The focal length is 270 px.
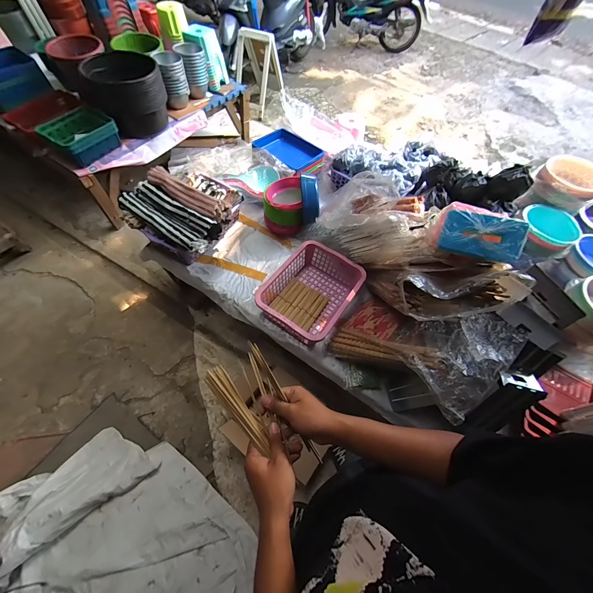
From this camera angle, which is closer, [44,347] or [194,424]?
[194,424]

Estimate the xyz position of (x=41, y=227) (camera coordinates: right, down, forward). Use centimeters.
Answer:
(-168.0, -45.3, 176.6)

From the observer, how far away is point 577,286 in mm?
1043

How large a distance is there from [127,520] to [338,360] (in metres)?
1.00

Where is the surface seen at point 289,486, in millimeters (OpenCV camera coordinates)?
(-10, 270, 381)

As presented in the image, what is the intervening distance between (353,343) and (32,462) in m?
1.37

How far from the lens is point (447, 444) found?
15.39 inches

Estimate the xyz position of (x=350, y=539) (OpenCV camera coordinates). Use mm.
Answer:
(64, 291, 321)

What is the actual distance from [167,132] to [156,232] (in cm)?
101.9

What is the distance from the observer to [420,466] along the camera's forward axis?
1.261 feet

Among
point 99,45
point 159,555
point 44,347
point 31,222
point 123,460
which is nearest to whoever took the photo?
point 159,555

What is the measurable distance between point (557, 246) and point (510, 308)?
624mm

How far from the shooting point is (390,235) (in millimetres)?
1006

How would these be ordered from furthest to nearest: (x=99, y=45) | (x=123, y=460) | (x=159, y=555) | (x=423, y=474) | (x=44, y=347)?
(x=99, y=45) > (x=44, y=347) > (x=123, y=460) > (x=159, y=555) > (x=423, y=474)

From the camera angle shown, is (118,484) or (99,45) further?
(99,45)

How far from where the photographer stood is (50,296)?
59.96 inches

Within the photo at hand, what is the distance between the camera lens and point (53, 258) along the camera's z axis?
1669 mm

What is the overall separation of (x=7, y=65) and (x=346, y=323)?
231.3cm

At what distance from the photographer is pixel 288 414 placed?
42.3cm

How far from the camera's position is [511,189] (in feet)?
3.56

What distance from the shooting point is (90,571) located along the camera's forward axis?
3.073 ft

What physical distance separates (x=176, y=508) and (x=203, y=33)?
102.14 inches

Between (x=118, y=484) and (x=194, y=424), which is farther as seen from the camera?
(x=194, y=424)
